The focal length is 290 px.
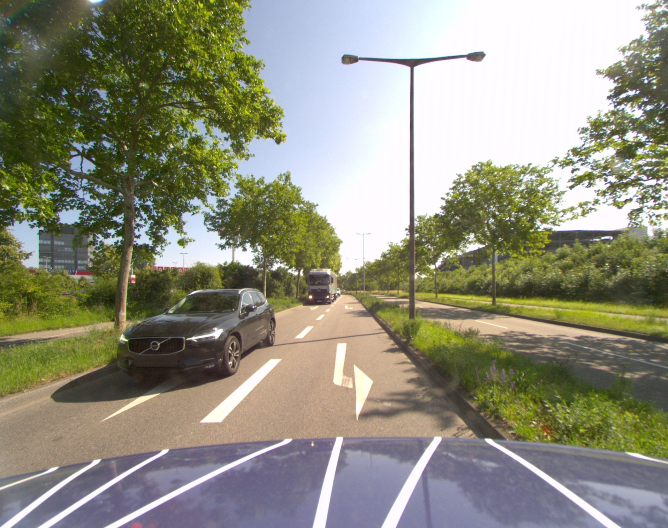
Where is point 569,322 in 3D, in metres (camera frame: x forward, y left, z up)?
(12.56, -10.50, -2.63)

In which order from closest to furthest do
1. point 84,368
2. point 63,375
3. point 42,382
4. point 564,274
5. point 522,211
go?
point 42,382
point 63,375
point 84,368
point 522,211
point 564,274

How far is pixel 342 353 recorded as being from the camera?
24.4 feet

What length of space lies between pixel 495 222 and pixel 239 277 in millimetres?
27603

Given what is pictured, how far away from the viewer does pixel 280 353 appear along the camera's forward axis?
765 centimetres

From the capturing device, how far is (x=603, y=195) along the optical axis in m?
11.9

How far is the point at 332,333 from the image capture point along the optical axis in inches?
426

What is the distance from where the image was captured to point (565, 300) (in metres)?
27.4

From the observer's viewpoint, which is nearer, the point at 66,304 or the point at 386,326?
the point at 386,326

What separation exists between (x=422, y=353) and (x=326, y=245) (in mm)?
31947

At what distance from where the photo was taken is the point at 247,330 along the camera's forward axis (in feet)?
20.5

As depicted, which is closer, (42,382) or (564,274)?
(42,382)

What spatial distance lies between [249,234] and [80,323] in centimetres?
1005

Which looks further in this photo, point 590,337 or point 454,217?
point 454,217

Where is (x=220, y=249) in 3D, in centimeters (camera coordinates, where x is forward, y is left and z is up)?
(2184, 838, 96)

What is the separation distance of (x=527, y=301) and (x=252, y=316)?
1241 inches

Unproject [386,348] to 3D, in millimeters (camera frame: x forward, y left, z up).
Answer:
(7807, -1458, -2359)

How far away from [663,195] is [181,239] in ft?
60.0

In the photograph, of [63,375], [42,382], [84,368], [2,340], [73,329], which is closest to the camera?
[42,382]

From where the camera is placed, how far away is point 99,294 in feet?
56.0

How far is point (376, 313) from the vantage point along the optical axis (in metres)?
16.3

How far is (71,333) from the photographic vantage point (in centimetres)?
1218

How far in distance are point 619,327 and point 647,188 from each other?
5975 mm
